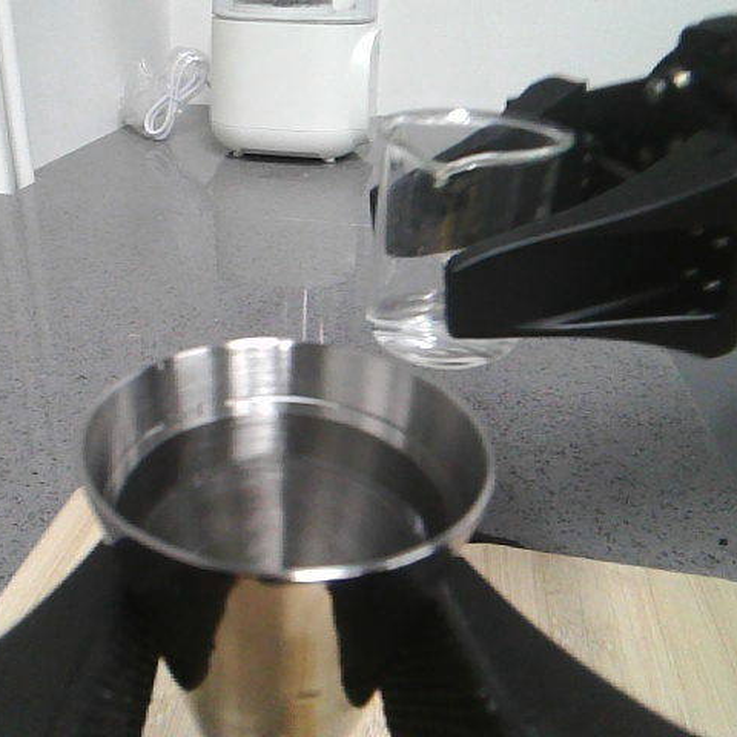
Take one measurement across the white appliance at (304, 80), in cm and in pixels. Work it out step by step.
Actual span ≈ 20.5 cm
Endpoints: (211, 80), (375, 80)
Apparent span = 375 - 211 = 164 px
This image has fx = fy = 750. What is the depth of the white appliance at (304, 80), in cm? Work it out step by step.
Depth = focal length * actual span / apparent span = 750 * 20.5 / 164 = 93.8 cm
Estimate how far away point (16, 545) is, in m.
0.329
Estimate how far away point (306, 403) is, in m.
0.108
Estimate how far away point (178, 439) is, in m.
0.104
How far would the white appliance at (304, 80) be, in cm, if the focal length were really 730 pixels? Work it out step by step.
Depth = focal length * actual span / apparent span = 730 * 20.5 / 164 = 91.2 cm
